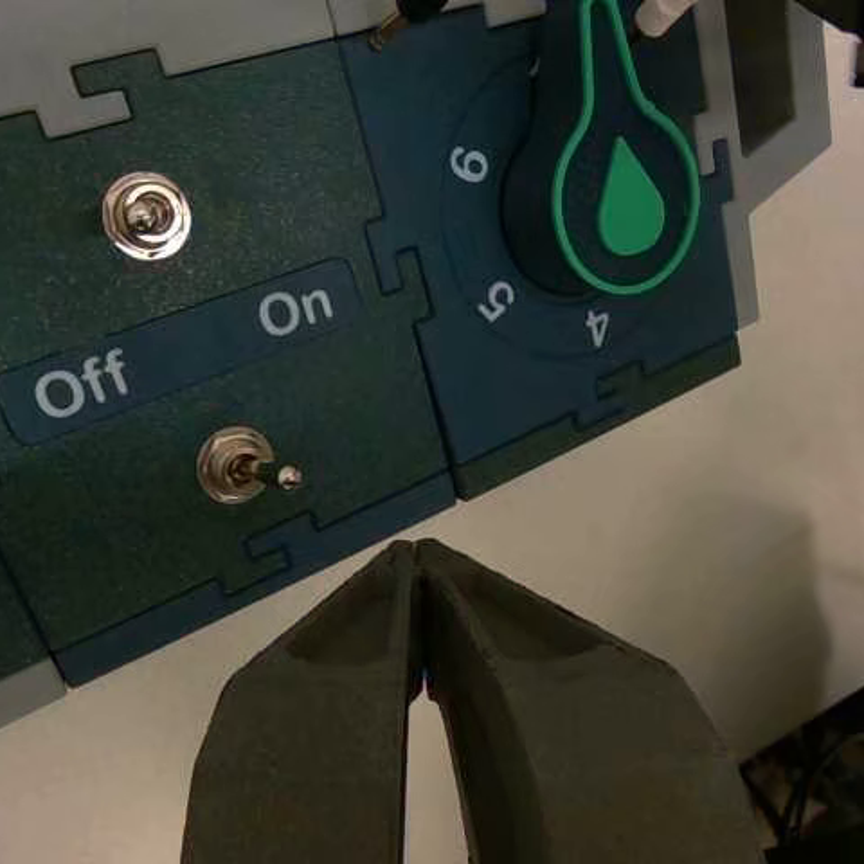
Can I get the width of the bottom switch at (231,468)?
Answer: approx. 1.7 cm
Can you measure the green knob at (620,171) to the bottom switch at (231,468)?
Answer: approx. 10.6 cm
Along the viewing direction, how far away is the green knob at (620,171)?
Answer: approx. 17.0 cm
